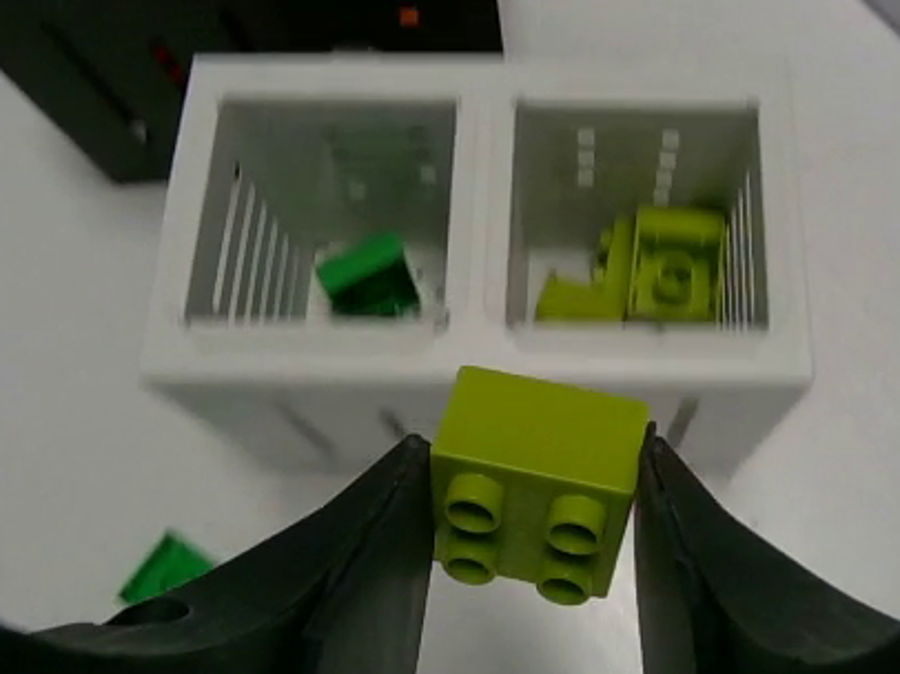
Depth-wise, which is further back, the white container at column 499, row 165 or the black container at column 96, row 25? the black container
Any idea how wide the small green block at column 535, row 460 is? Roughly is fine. 3 centimeters
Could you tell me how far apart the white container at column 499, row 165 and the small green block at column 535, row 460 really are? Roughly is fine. 15 centimeters
